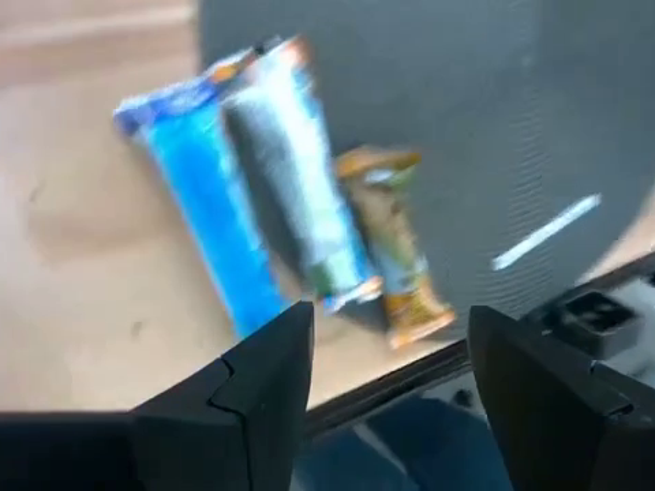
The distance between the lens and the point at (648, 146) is 352 mm.
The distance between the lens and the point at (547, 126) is 294 mm.
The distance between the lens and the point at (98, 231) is 208 mm.
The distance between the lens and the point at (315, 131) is 209 mm.
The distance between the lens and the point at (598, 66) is 294 mm.
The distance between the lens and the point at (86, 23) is 178 mm.
